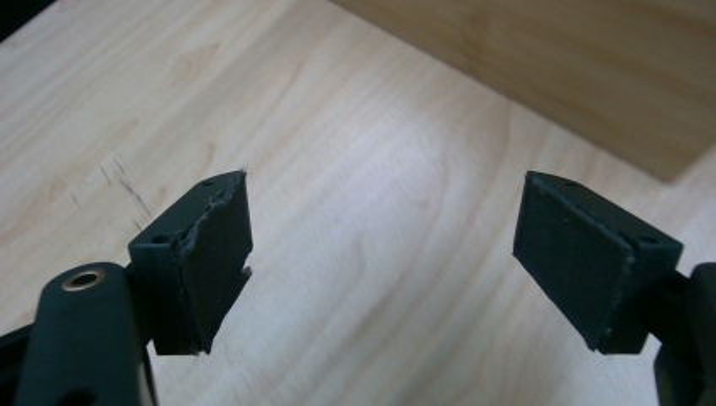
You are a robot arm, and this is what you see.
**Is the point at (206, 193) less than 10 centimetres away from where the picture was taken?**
Yes

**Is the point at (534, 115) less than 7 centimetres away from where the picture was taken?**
No

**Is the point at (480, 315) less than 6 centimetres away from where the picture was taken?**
No

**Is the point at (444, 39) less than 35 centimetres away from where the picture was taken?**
Yes

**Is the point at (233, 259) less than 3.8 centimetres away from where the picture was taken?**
No

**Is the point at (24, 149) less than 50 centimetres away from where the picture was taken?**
Yes

